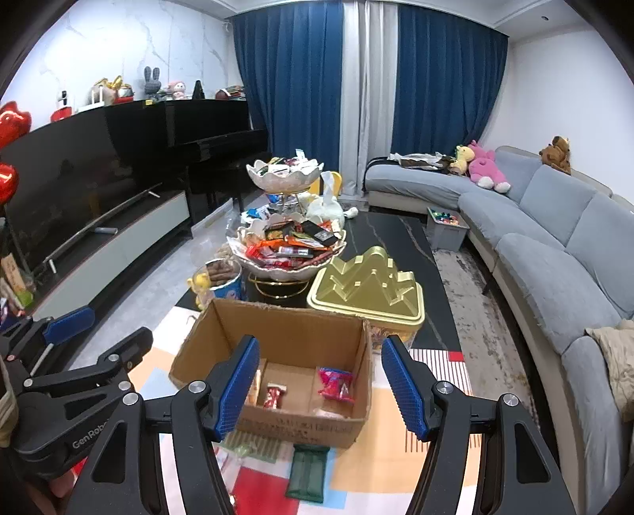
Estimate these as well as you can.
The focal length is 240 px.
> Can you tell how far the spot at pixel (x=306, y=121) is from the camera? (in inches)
about 85.3 inches
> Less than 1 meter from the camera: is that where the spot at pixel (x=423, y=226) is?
no
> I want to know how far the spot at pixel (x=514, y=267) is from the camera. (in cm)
about 83.0 centimeters
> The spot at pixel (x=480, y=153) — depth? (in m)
about 1.850 meters
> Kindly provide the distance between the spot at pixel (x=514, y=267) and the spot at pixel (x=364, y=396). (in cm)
about 100.6 centimeters
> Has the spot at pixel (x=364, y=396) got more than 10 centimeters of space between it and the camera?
yes
